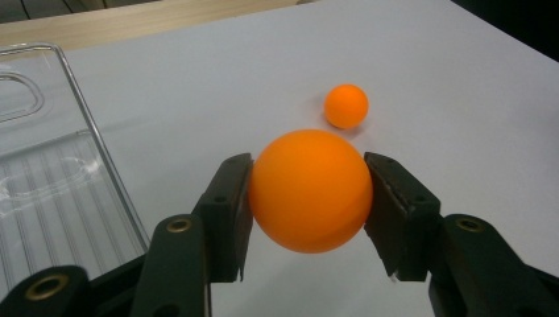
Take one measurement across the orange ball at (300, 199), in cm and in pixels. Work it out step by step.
True size ≈ 3.3 cm
Edges: (267, 233), (352, 148)
Size in the image = √((352 − 267)² + (233 − 148)²) = 120 px
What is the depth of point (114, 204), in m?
0.192
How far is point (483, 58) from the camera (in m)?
0.403
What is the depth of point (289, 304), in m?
0.176
